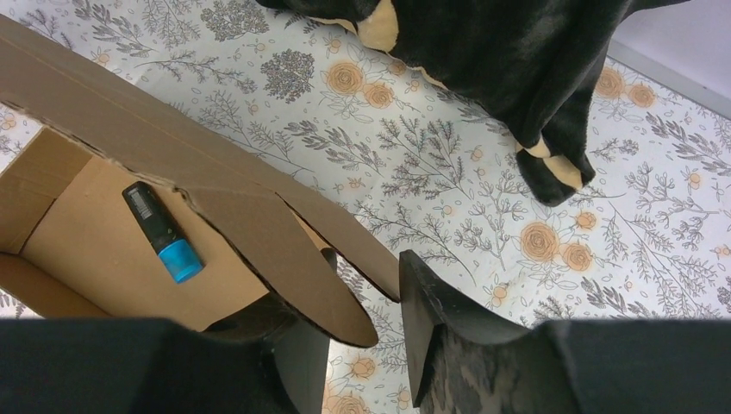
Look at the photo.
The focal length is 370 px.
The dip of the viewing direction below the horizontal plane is 77 deg.
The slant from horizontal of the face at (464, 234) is 0 deg.
